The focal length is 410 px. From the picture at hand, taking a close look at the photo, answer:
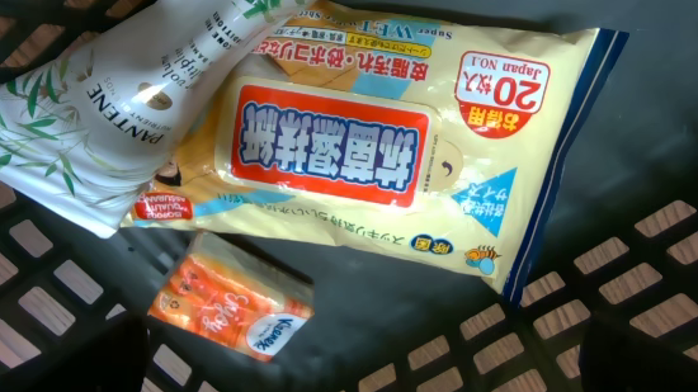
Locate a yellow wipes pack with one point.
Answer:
[368,150]

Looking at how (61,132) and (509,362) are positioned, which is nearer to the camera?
(61,132)

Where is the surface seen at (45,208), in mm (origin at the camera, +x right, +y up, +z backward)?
(-160, -7, -218)

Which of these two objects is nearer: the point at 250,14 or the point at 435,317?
the point at 250,14

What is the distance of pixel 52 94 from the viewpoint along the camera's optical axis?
0.475 feet

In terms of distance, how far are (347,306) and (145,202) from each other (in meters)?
0.128

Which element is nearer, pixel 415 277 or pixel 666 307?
pixel 666 307

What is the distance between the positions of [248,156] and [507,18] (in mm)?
140

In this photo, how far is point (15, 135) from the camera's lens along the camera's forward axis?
15.0cm

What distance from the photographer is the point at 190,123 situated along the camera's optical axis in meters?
0.168

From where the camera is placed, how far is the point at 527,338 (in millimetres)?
206

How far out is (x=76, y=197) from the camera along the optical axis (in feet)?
0.568

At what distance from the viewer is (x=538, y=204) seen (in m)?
0.190

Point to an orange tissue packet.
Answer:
(231,301)

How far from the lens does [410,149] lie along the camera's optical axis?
0.175 m

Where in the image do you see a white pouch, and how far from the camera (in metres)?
(140,74), 0.139 metres

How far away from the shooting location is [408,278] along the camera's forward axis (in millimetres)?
245

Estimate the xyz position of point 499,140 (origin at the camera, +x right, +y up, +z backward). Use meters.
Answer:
(0.064, 0.024, -0.173)

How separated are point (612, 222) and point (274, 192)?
0.182 meters

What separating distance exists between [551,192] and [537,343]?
75 millimetres
